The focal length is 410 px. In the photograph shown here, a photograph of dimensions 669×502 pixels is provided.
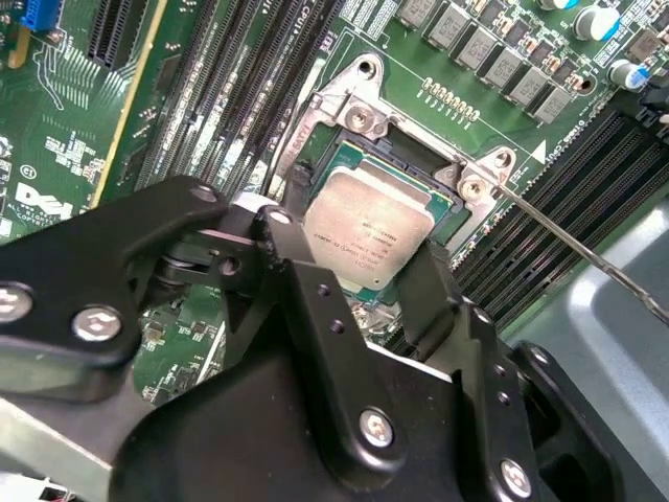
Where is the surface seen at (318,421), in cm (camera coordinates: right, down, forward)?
(-0.2, 2.7, 6.4)

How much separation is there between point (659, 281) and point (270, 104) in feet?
0.489

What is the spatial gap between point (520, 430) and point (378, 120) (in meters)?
0.092

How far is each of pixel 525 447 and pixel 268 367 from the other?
1.95 inches

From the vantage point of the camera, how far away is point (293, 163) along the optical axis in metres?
0.141

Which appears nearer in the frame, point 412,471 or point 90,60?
point 412,471

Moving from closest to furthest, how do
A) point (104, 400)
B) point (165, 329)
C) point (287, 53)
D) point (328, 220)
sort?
1. point (104, 400)
2. point (287, 53)
3. point (328, 220)
4. point (165, 329)

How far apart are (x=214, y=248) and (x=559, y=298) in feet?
0.477

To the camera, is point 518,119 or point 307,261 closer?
point 307,261

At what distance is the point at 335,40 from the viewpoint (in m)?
0.121

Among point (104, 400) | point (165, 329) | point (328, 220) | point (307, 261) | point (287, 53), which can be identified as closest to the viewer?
point (104, 400)

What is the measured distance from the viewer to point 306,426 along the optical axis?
0.065 meters

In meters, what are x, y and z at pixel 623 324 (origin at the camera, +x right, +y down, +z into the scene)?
(0.107, 0.028, 0.150)

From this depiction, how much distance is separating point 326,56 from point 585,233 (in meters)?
0.115

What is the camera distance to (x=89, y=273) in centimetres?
6.8

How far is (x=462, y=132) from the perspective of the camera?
5.35 inches

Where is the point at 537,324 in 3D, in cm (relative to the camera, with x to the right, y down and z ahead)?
(8.8, 3.3, 17.7)

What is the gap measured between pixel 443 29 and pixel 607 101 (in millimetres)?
62

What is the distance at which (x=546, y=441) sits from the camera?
0.096m

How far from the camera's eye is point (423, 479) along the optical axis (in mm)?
66

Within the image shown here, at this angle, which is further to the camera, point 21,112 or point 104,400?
point 21,112

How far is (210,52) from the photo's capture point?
4.76 inches

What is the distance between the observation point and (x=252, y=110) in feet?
0.428
